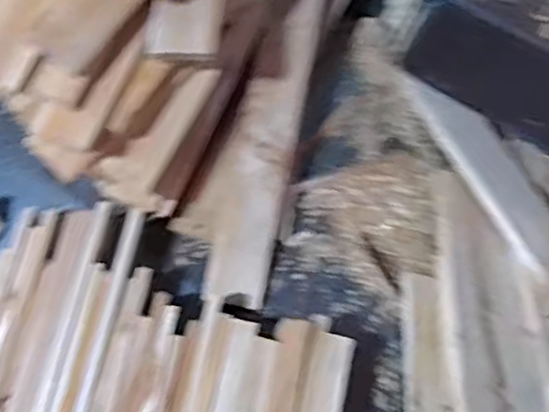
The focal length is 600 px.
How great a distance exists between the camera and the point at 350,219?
0.83 meters

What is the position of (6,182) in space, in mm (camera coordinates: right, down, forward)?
(-372, -35, 794)

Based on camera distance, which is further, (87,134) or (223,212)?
(223,212)

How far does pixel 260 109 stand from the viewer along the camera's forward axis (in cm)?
79.1

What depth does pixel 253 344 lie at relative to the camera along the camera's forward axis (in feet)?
2.21

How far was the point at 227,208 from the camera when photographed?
772 mm

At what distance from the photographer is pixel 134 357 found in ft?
2.15

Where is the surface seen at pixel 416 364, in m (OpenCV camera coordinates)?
(0.162, 0.190, 0.752)

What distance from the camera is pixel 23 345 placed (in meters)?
0.63

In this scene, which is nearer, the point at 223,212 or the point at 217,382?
the point at 217,382

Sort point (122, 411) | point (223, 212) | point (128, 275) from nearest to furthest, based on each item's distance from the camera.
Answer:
point (122, 411)
point (128, 275)
point (223, 212)

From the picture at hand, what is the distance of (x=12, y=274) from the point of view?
0.67 meters

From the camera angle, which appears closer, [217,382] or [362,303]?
[217,382]

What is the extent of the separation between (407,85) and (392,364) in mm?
398

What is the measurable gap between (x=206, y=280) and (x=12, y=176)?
1.051 feet

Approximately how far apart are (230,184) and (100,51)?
0.775ft

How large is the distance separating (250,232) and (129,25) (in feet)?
0.93

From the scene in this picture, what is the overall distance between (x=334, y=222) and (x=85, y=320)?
1.151ft

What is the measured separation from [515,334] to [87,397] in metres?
0.51

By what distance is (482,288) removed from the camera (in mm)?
788

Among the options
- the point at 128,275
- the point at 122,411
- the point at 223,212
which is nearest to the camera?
the point at 122,411

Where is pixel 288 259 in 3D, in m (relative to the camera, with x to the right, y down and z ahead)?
(0.015, 0.071, 0.799)

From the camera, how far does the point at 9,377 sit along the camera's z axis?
0.61 m
